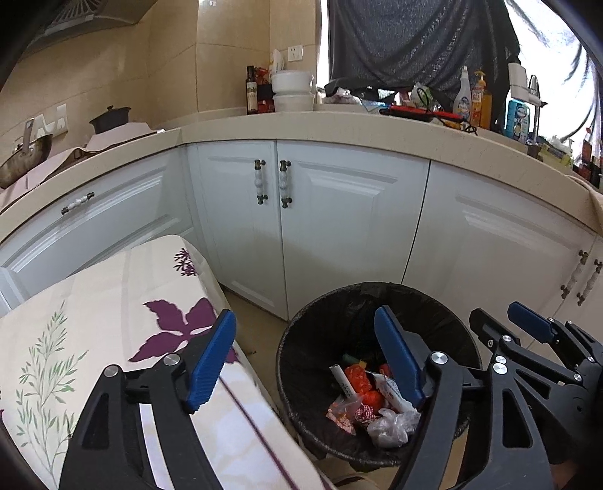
> Give the depth of the surface at [187, 266] relative to the camera.
0.283 meters.
> how much behind the surface at [382, 314] is the surface at [367, 401]
0.191 meters.
> Which is the more faraway one, the surface at [277, 418] or the surface at [414, 93]?
The surface at [414, 93].
> How far is it from the surface at [414, 93] over to the surface at [382, 314]?
0.923 meters.
> What's the distance to the surface at [218, 388] from the camera position?
0.152 meters.
> Looking at this photo, what's the depth of the surface at [212, 255]?
0.919 meters.
